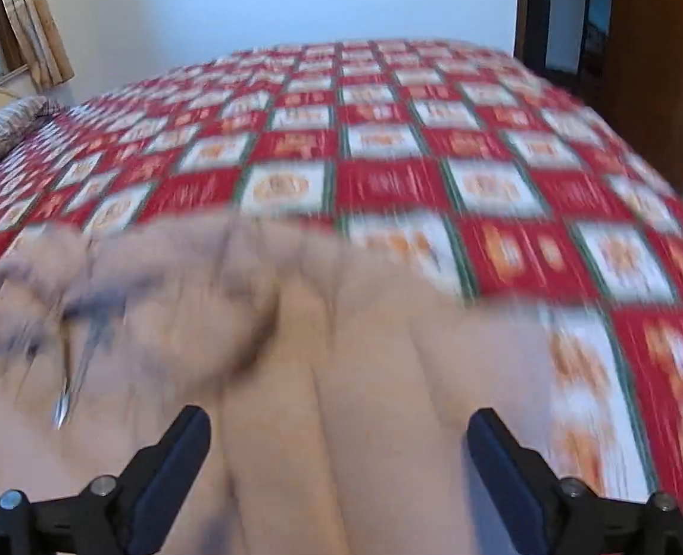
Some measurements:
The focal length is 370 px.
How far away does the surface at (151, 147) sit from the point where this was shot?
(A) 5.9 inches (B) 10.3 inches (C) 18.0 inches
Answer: (C)
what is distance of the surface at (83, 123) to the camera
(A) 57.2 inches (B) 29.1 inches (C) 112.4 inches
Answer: (B)
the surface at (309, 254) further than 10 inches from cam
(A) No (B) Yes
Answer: (A)
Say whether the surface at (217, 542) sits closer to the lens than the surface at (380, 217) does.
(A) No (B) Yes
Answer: (B)
